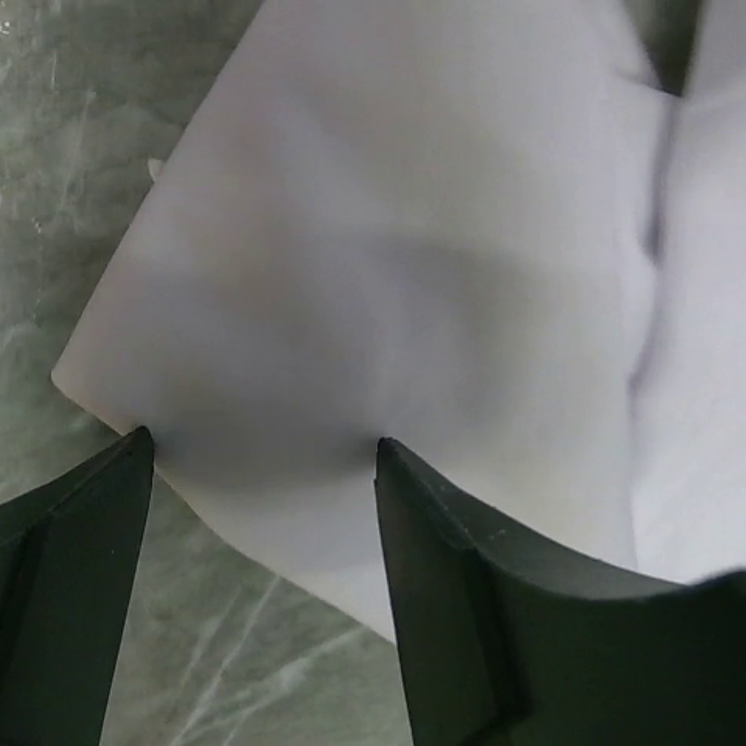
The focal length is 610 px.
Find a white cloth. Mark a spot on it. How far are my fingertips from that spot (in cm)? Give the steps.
Where the fingertips would meet: at (262, 449), depth ≈ 14.9 cm
White cloth: at (390, 233), depth ≈ 13.9 cm
Ahead = object depth − fingertip depth = 13.9 − 14.9 = -1.0 cm
Right of the fingertips ≈ 3.0 cm
Down from the fingertips ≈ -5.0 cm
Distance = √(ahead² + right² + down²) = √((-1.0)² + 3.0² + (-5.0)²) = 5.9 cm
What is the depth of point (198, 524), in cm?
17.7
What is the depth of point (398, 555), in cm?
12.1
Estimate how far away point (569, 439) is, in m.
0.175
